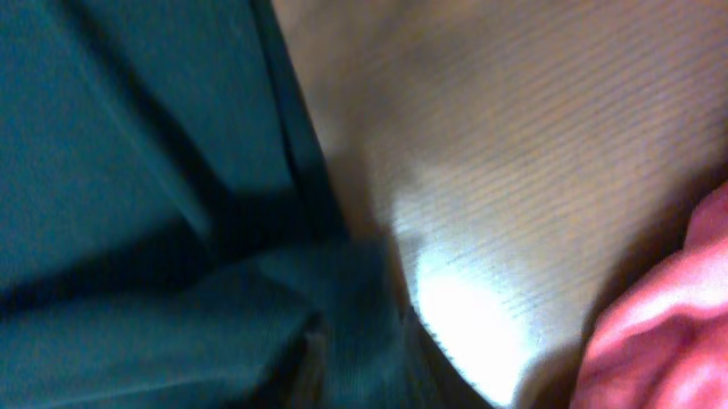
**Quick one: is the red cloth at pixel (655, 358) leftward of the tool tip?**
No.

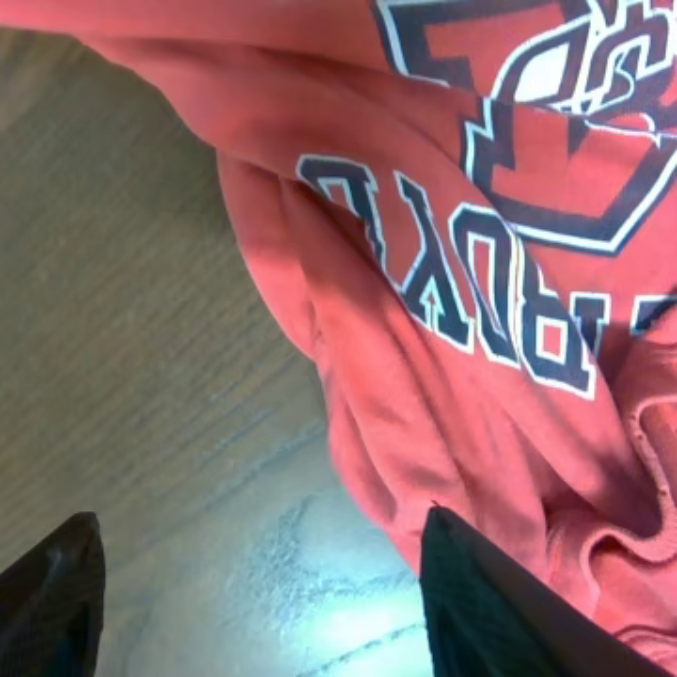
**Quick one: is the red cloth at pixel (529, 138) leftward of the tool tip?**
No.

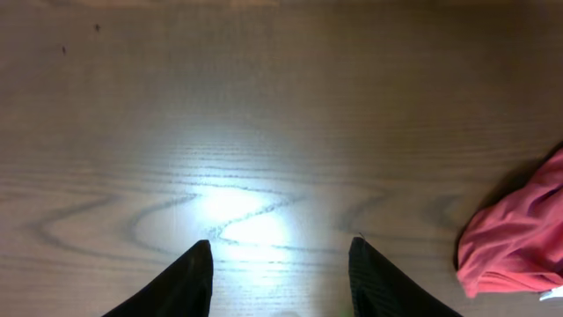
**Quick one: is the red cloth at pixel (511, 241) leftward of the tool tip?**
No.

